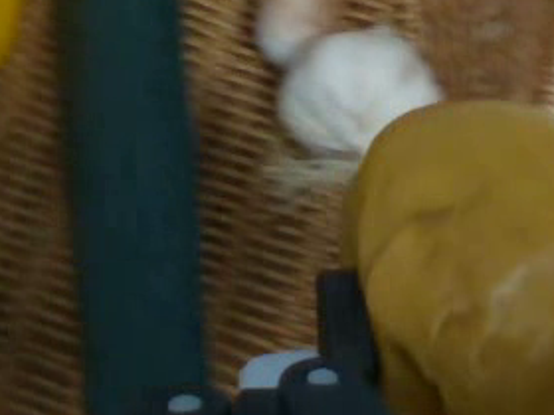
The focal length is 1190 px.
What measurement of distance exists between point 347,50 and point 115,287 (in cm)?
9.7

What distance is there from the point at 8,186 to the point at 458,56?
0.154m

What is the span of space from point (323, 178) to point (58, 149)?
9.1 cm

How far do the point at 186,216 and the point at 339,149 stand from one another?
0.165ft

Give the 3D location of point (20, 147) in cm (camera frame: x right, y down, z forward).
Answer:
(-8.5, -2.0, 39.8)

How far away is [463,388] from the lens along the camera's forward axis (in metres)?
0.165

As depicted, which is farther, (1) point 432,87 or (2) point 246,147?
(2) point 246,147

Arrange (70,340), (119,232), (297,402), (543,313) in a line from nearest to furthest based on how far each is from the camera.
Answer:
(297,402), (543,313), (119,232), (70,340)

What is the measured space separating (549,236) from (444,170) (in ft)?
0.070

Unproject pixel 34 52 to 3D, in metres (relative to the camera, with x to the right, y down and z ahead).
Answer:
(-0.081, -0.052, 0.404)

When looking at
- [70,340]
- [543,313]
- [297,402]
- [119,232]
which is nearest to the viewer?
[297,402]

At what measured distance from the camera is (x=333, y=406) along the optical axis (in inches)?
5.21

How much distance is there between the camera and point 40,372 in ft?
1.254

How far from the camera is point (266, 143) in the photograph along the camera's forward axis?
395 mm

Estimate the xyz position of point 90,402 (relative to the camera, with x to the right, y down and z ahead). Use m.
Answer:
(-0.050, 0.052, 0.323)

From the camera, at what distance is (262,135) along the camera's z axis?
39.4 centimetres

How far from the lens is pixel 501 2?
373 mm

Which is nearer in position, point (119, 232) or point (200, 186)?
point (119, 232)

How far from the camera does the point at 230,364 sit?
0.377 metres

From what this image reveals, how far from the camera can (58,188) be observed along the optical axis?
1.296ft

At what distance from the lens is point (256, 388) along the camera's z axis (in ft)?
0.512

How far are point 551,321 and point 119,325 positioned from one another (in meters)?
0.180

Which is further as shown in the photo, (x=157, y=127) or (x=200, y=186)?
(x=200, y=186)
